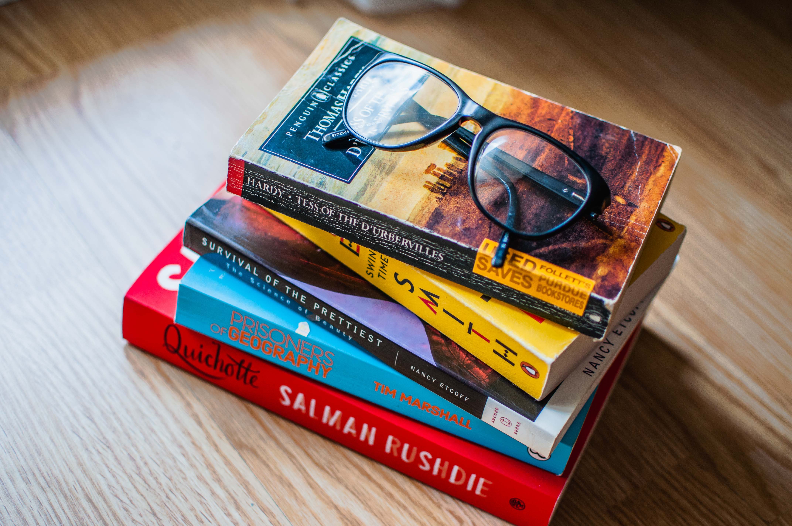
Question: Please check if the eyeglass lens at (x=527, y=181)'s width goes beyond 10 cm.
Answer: nope

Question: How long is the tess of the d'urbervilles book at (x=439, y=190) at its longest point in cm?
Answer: 17.4 cm

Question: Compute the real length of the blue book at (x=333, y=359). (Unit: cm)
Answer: 19.4 cm

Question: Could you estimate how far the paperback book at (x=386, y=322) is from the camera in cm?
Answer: 42.5 cm

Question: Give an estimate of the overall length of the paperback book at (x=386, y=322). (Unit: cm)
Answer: 19.2 cm

